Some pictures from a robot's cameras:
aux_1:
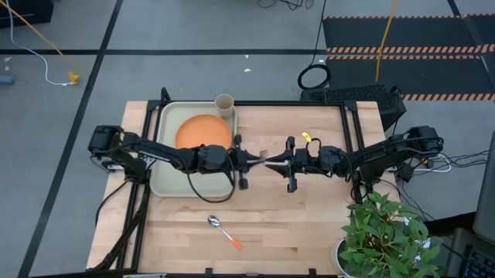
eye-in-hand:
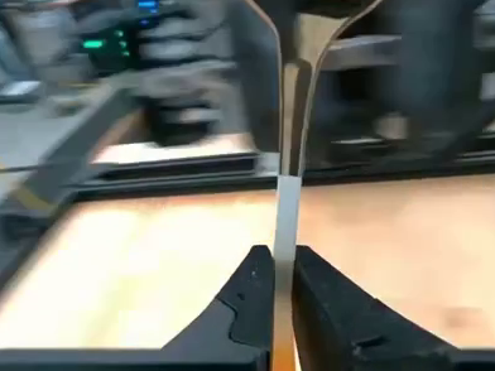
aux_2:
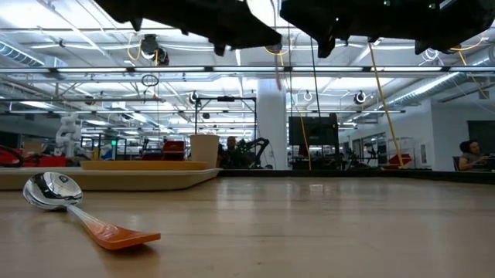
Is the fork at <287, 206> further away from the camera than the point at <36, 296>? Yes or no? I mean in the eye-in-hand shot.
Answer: no
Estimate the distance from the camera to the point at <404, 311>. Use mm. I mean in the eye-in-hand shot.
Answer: 340 mm
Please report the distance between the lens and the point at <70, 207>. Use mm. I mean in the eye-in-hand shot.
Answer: 579 mm
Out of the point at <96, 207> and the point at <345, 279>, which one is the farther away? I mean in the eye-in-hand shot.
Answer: the point at <96, 207>
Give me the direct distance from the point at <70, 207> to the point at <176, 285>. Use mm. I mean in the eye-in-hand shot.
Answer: 253 mm
